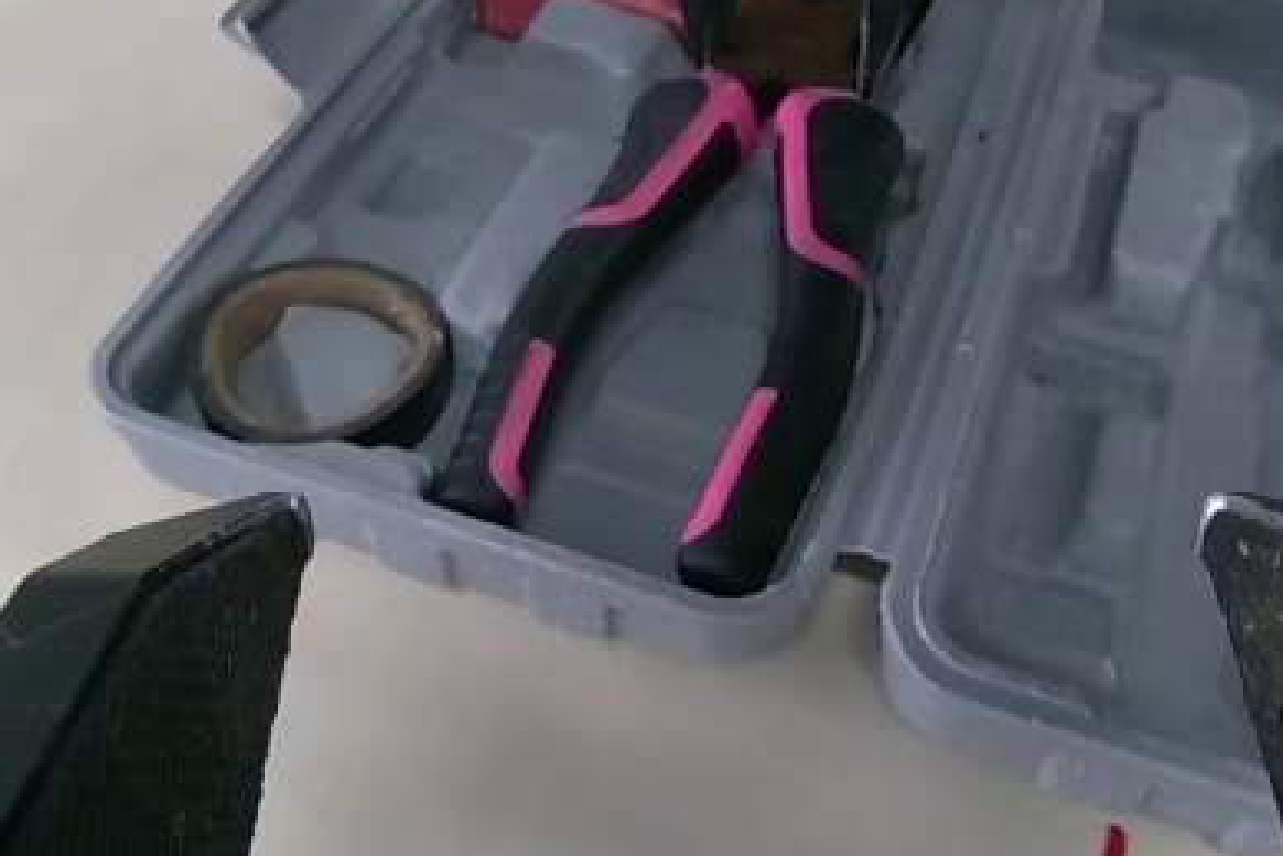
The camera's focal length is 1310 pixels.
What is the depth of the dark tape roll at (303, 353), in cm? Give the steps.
Real size ≈ 4.3 cm
Opposite edges: (193, 353), (451, 353)
Size in pixels = 451 - 193 = 258 px
Distance = focal length * real size / size in pixels = 1310 * 4.3 / 258 = 21.8 cm
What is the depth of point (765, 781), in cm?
18.6
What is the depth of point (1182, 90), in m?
0.26
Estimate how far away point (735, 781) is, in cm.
18.6
